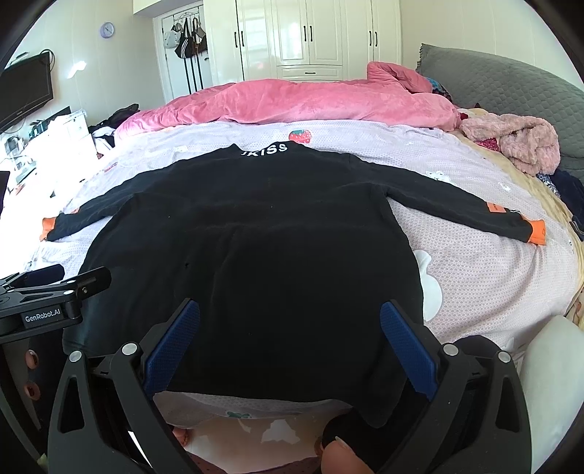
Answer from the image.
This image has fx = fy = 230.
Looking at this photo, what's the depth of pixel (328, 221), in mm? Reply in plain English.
Pixel (328, 221) is at a depth of 254 millimetres.
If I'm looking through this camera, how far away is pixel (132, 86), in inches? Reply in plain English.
Looking through the camera, pixel (132, 86) is about 70.6 inches away.
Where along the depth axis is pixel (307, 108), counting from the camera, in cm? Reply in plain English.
Relative to the camera, pixel (307, 108) sits at a depth of 55.2 centimetres.
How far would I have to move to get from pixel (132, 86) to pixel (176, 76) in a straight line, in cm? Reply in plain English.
The estimated distance from pixel (176, 76) to pixel (132, 86) is 86.6 centimetres.
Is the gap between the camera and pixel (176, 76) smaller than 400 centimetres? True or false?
true
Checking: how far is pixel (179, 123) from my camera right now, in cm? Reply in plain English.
Looking through the camera, pixel (179, 123) is about 74.5 centimetres away.
